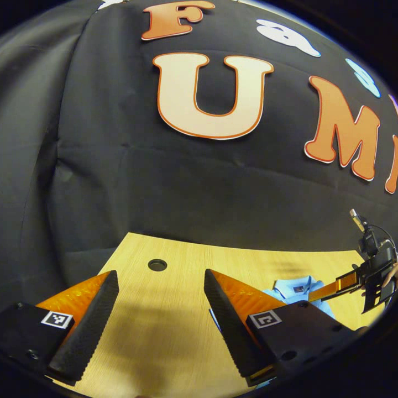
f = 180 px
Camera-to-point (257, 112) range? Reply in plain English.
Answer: Looks like 15.7 in.
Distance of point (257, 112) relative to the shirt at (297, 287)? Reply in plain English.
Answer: 22.8 in or so.
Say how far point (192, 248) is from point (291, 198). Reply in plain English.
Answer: Straight line: 14.7 in.
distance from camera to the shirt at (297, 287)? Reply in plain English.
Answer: 16.7 in.
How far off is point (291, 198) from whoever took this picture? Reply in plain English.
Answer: Looks like 19.6 in.
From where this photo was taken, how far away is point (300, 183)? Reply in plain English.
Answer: The camera is 18.7 in from point (300, 183).
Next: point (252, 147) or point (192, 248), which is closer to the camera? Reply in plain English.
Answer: Point (252, 147).
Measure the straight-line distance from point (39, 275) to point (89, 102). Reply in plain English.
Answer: Somewhere around 23.4 in.
